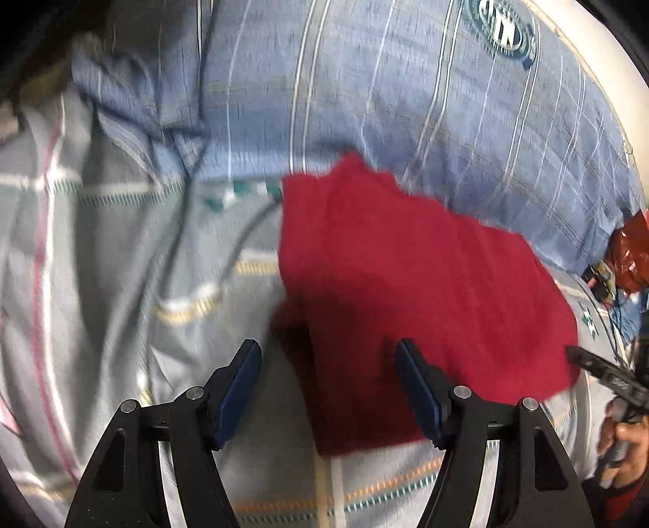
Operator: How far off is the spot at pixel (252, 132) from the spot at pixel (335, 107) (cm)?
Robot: 9.4cm
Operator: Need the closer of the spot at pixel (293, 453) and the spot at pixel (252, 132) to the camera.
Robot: The spot at pixel (293, 453)
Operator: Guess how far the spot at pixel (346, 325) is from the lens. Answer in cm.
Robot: 14.3cm
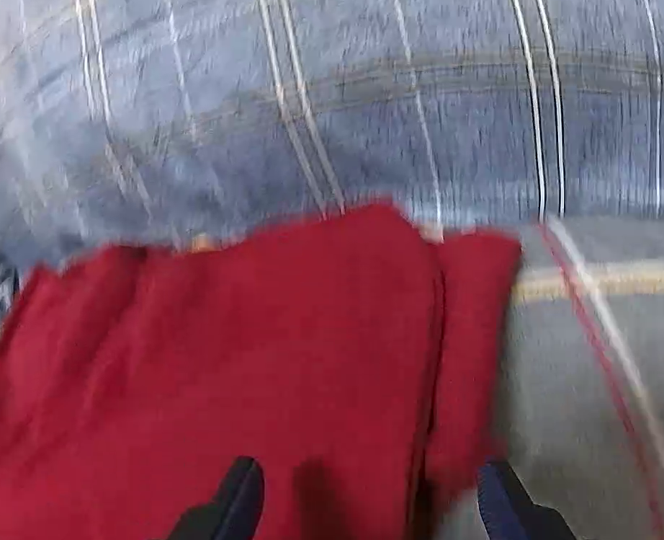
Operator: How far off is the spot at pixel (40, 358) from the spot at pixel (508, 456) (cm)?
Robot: 30.7cm
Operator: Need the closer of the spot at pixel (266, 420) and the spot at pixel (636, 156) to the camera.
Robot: The spot at pixel (266, 420)
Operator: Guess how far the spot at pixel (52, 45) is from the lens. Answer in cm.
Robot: 29.7cm
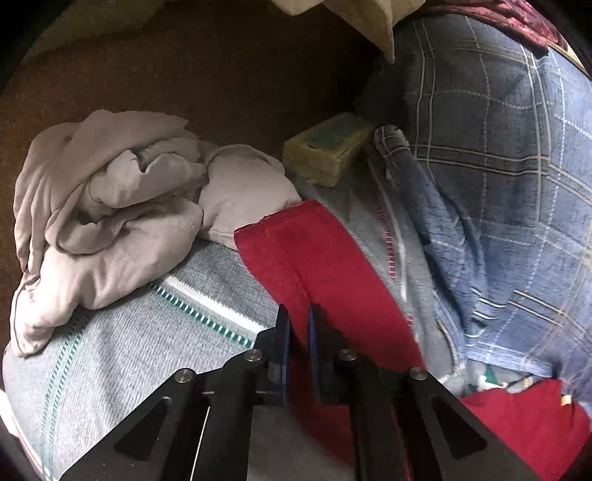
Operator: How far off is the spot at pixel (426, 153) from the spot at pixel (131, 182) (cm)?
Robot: 27.6cm
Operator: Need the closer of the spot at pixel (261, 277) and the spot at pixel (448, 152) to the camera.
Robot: The spot at pixel (261, 277)
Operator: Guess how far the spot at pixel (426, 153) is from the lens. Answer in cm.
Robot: 21.0cm
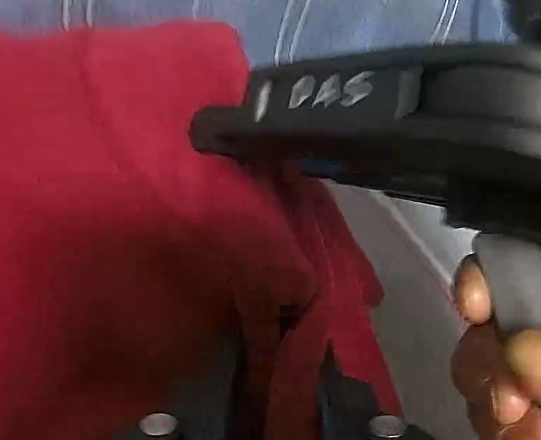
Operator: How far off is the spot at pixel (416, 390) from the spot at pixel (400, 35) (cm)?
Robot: 30.8cm
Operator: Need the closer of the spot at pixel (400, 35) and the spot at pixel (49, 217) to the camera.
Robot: The spot at pixel (49, 217)
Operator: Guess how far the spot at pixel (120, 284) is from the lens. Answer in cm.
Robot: 11.4cm
